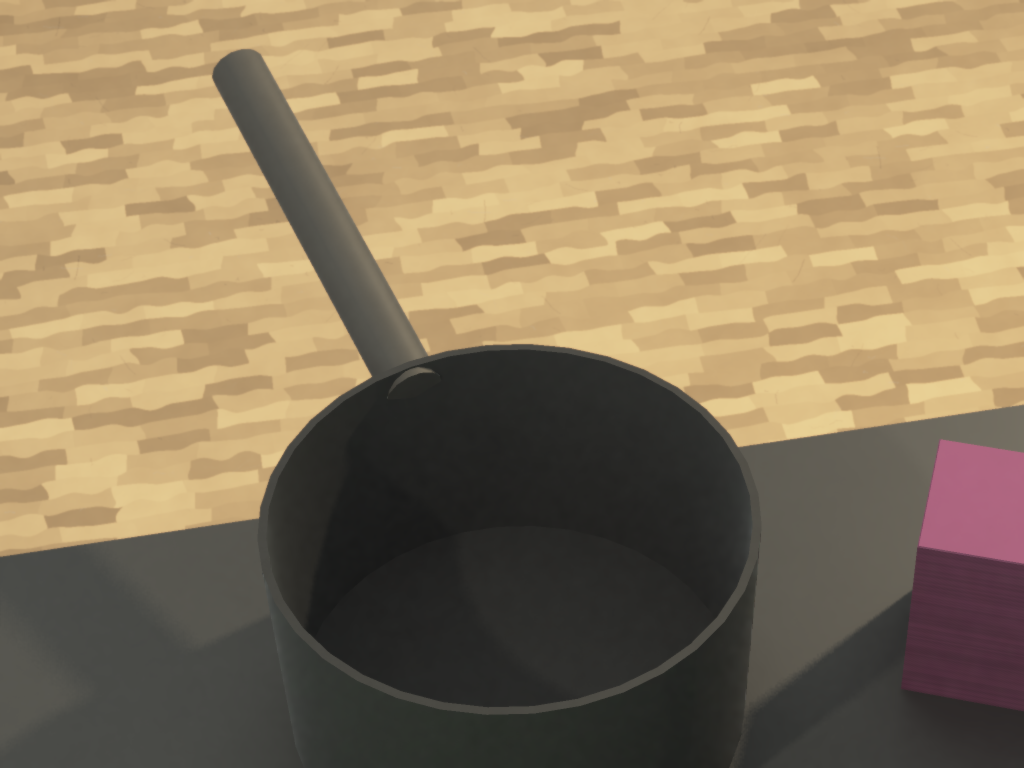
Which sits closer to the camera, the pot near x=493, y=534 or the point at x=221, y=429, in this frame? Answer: the pot near x=493, y=534
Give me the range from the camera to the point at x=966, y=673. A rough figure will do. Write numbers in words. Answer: ninety-two centimetres
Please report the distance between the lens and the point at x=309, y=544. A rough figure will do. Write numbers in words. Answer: ninety-three centimetres
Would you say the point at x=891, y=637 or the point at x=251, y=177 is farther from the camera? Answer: the point at x=251, y=177
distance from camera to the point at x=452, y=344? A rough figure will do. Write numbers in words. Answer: two hundred twenty-six centimetres
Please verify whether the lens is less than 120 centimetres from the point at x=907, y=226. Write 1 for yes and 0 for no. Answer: 0
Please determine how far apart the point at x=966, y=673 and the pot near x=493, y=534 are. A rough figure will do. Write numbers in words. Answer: nineteen centimetres
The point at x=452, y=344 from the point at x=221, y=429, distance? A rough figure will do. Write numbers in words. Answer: twenty-two centimetres
